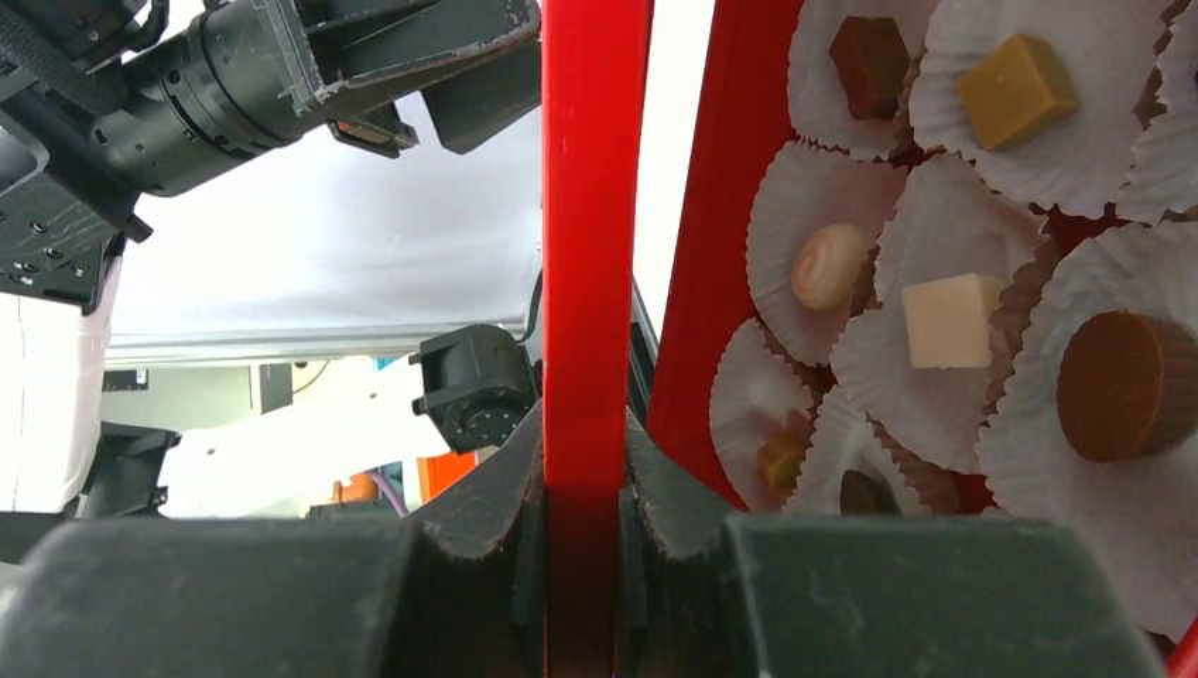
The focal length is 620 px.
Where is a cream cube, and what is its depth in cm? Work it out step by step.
Pixel: (950, 304)
Edges: (954, 277), (954, 367)
Apparent size = 367 − 277 = 90 px
Physical size ≈ 3.1 cm
Depth = focal length × physical size / apparent size = 620 × 3.1 / 90 = 21.4 cm
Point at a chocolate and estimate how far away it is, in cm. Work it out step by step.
Pixel: (1129, 366)
Edges: (1127, 312), (1127, 459)
Apparent size = 459 − 312 = 147 px
Physical size ≈ 3.9 cm
Depth = focal length × physical size / apparent size = 620 × 3.9 / 147 = 16.4 cm
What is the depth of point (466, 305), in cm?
81.2
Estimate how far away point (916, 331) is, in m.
0.22
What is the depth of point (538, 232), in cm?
74.5
